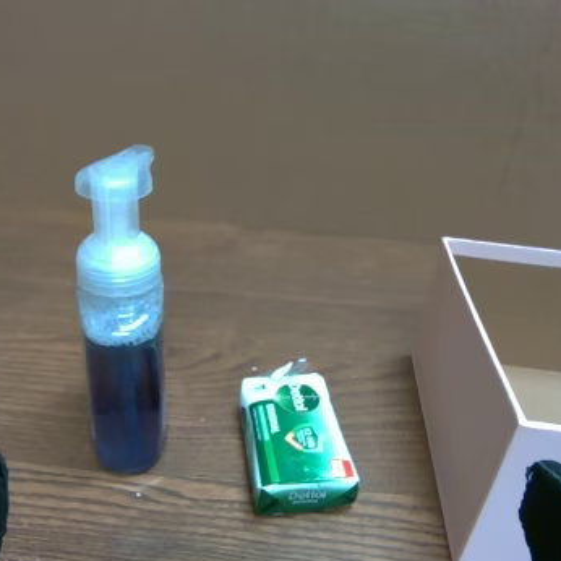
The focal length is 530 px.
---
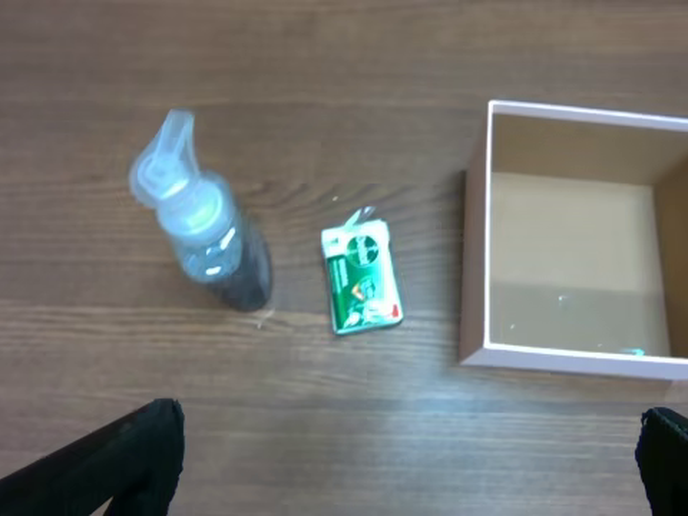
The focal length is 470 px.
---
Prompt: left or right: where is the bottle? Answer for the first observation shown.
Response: Left.

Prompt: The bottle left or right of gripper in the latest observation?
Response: Left.

